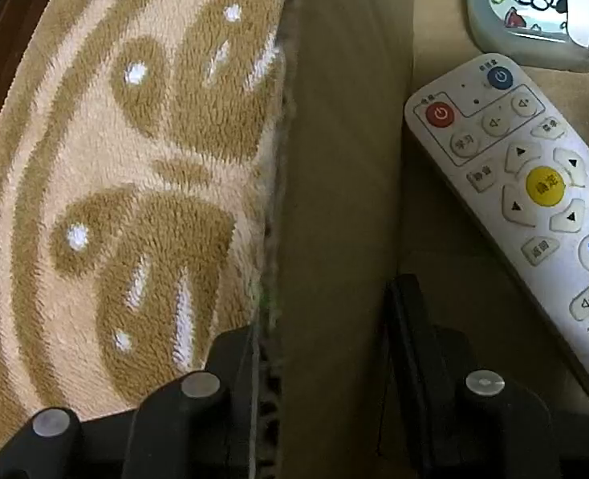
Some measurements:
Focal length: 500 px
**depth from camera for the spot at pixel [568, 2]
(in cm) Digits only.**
11.3

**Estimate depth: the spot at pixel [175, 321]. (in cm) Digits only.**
18.8

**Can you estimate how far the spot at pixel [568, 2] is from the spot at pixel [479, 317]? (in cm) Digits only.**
9.6

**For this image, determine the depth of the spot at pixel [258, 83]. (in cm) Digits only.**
18.6

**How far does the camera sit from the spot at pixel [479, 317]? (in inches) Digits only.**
5.4

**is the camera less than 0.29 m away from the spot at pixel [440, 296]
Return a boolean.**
true

